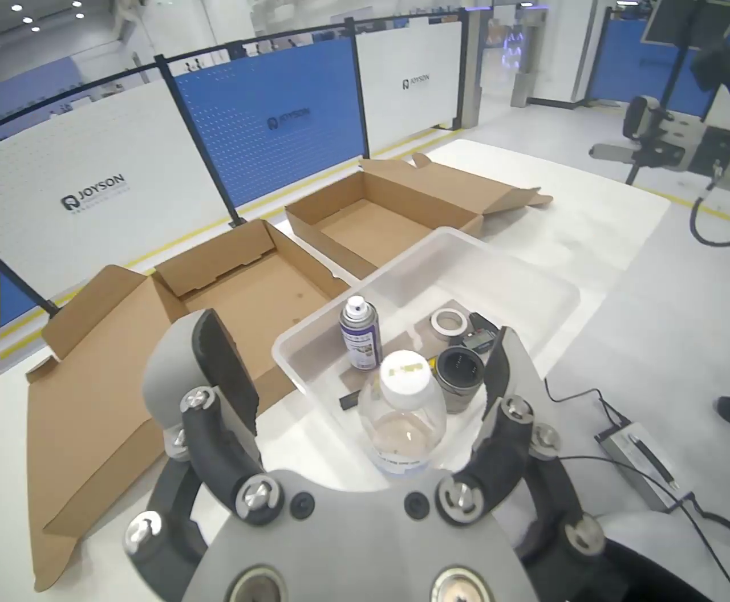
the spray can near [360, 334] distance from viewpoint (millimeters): 301
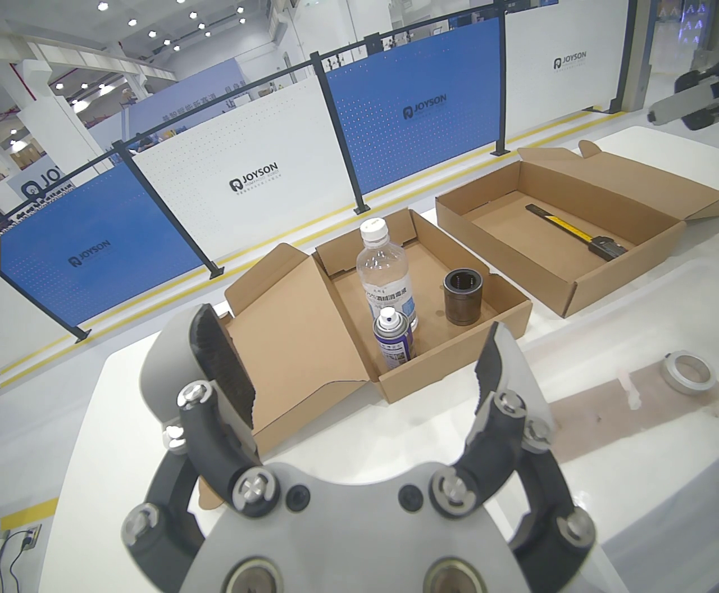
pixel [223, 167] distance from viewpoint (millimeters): 2028
